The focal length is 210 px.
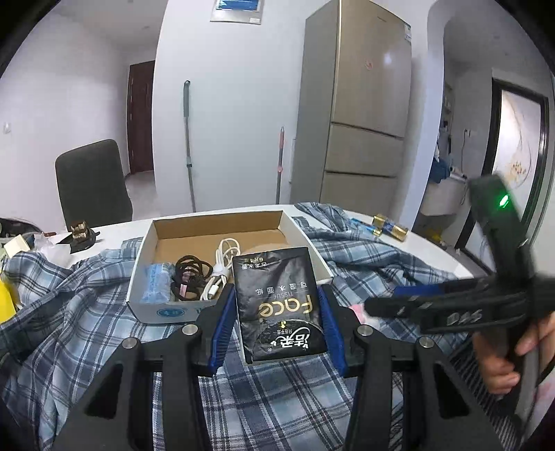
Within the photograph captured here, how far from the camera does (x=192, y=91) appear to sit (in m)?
1.021

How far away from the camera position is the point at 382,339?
6.7 centimetres

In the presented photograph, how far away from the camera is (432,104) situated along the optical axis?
1.014 metres

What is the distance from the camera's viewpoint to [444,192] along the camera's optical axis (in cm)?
146.7

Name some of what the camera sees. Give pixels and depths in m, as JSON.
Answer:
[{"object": "black tissue pack", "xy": [279, 302], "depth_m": 0.111}]

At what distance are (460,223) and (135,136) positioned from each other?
5.145 meters

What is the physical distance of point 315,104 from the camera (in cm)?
102.5

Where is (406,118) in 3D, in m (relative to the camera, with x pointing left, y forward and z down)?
(-0.764, 0.952, -0.684)

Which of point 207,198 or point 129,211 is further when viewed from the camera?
point 207,198

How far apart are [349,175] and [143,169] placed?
12.483ft

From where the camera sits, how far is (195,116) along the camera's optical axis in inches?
43.76

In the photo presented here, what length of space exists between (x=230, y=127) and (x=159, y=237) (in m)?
1.122

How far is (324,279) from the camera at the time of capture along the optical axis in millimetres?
265

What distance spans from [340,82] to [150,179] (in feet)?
11.343

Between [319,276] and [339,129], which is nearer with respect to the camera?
[319,276]

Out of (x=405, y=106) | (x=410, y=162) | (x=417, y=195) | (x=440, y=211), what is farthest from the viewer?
(x=440, y=211)

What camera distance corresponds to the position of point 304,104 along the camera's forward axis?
3.803ft

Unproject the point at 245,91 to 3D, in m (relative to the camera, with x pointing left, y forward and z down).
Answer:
(0.204, 1.117, -0.904)
